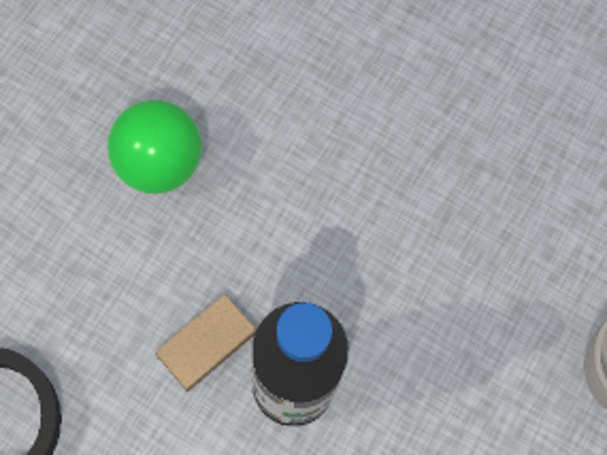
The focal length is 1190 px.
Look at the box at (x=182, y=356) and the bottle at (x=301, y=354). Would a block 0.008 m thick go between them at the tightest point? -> yes
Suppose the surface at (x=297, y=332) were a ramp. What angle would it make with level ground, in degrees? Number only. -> 0
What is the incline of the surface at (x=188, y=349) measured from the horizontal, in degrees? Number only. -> 0
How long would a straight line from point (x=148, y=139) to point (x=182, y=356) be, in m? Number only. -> 0.149
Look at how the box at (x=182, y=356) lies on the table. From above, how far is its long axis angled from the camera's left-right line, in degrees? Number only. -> 42
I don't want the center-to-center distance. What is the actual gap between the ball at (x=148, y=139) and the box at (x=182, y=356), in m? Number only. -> 0.081
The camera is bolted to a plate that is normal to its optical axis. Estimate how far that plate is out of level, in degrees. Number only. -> 17
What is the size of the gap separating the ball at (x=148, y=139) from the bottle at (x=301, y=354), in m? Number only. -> 0.127
